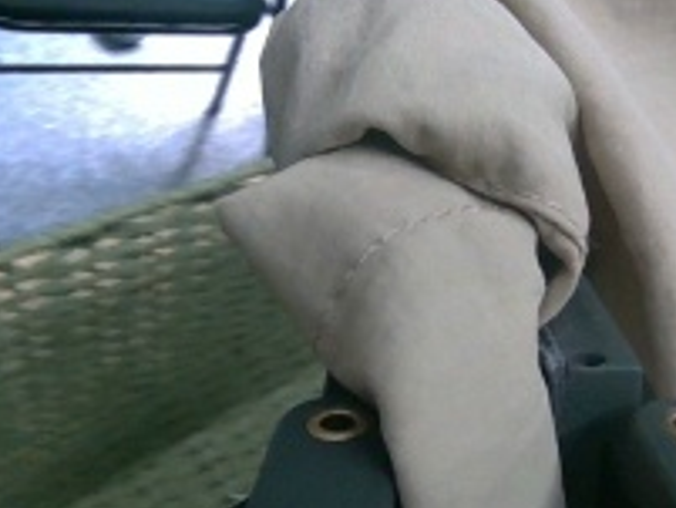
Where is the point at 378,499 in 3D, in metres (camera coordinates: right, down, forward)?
(0.004, 0.022, 0.064)

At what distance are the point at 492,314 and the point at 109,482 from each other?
0.946 feet

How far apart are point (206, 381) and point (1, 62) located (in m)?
1.245

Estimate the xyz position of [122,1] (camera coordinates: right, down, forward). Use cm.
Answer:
(-26.5, -31.3, 94.7)

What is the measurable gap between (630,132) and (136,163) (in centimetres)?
134.3

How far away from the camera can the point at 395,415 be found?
2.83 inches

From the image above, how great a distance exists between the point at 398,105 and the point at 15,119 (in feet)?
4.767

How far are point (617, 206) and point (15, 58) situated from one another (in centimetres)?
158.5

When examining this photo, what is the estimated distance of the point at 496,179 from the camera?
0.275 ft

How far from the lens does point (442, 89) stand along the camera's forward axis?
87mm

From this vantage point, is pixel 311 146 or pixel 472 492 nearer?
pixel 472 492

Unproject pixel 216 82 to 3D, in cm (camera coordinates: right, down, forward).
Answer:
(-25.0, -35.9, 158.2)

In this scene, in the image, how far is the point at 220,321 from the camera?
359 millimetres

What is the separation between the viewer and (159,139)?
1.429 m

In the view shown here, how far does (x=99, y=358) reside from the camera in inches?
12.42

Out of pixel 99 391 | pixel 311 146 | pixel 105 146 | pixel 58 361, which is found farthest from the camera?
pixel 105 146

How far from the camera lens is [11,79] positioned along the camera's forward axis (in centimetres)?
146.8

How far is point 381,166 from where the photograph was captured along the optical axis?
0.086 metres

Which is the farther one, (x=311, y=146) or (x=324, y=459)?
(x=311, y=146)

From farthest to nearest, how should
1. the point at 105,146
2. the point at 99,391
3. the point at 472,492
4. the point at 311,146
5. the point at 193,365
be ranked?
the point at 105,146, the point at 193,365, the point at 99,391, the point at 311,146, the point at 472,492

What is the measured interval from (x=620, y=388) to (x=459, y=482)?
25 mm

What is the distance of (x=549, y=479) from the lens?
0.232 feet

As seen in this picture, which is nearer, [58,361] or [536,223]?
[536,223]
